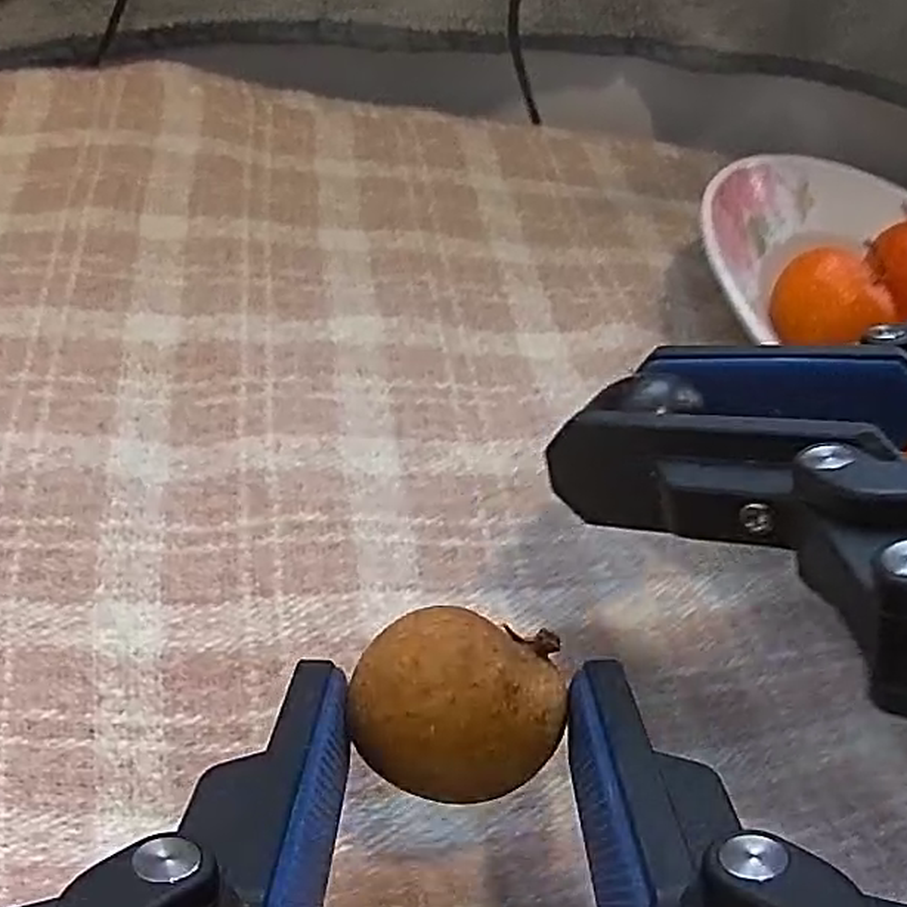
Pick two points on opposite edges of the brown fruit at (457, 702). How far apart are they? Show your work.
Actual size: about 2.5 cm
Opposite edges: (431, 800), (480, 617)
Size in the image = sqrt((480 - 431)^2 + (800 - 617)^2) = 189 px
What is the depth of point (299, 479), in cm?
18.0
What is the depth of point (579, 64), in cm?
33.2
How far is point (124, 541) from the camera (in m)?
0.158
